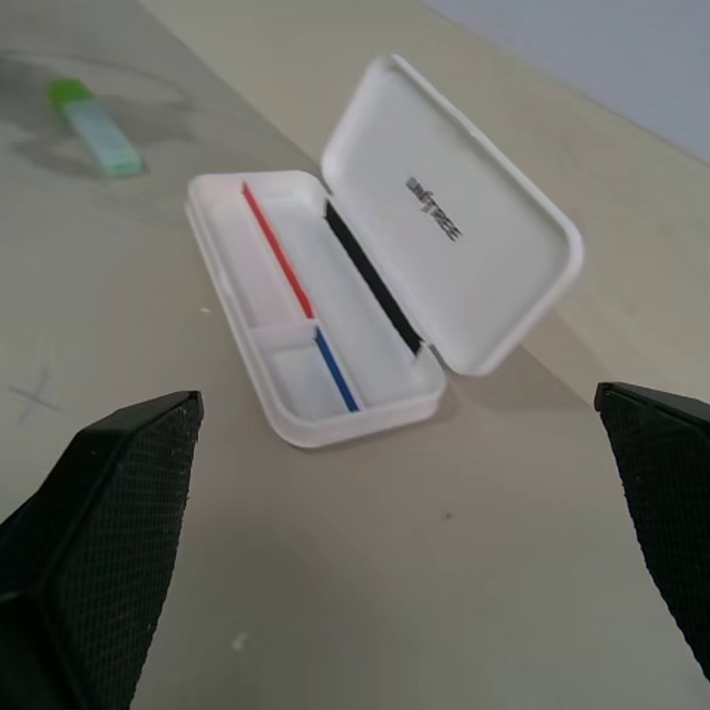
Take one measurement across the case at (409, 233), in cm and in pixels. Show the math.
True size ≈ 15.9 cm
Endpoints: (239, 345), (514, 165)
Apparent size = sqrt((514 - 239)^2 + (345 - 165)^2) = 329 px
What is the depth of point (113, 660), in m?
0.066
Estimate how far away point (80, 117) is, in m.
0.403
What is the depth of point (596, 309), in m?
0.364
